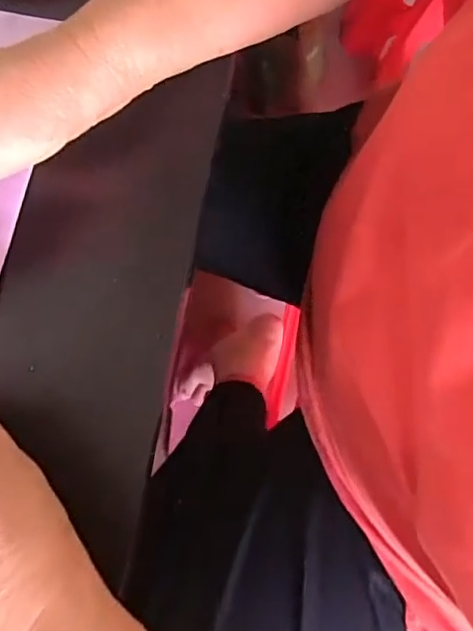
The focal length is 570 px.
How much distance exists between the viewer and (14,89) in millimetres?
222

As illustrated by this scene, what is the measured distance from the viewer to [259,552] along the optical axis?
1.678 feet

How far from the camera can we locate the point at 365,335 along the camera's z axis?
0.277 metres

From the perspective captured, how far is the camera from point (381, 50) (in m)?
0.955

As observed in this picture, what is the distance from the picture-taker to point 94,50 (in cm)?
23.3

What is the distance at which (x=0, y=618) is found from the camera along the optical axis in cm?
23.9

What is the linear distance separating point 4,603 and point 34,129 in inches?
6.66

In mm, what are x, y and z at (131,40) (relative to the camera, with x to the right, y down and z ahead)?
(-48, -124, 238)

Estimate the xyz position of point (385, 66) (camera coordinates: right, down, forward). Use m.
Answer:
(0.277, -0.466, 0.956)

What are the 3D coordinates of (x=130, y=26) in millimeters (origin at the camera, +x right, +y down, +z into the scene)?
(-49, -130, 236)

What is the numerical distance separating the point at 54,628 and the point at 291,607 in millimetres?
286

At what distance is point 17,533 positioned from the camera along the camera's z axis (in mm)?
247

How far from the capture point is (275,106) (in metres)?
1.080

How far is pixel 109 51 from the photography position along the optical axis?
236mm

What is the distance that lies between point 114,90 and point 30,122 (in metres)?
0.039
